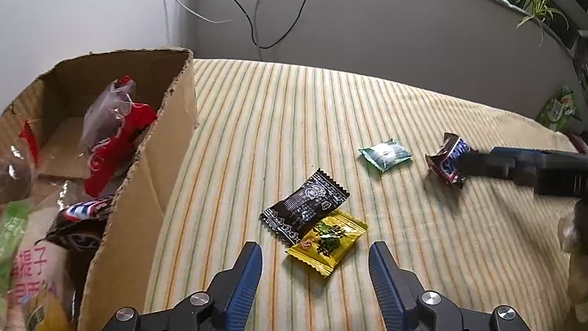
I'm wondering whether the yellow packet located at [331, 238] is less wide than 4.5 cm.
yes
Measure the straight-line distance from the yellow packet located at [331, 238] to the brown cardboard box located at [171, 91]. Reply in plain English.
From the yellow packet located at [331, 238] to the brown cardboard box located at [171, 91] it is 12.1 cm.
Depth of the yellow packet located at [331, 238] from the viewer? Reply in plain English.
Along the camera's viewing axis, the yellow packet located at [331, 238] is 14.7 cm out.
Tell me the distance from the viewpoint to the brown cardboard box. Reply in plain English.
The distance between the lens and the brown cardboard box is 12.1 cm.
